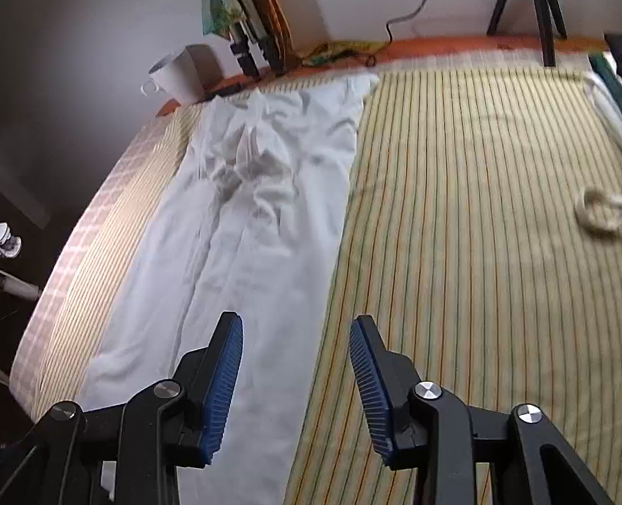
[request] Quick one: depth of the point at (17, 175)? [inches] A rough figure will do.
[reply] 46
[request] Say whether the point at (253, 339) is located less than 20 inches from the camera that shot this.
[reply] yep
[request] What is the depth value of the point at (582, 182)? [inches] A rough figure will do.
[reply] 9
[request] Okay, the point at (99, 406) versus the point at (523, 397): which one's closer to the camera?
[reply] point at (523, 397)
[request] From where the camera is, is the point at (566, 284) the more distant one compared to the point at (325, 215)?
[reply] nope
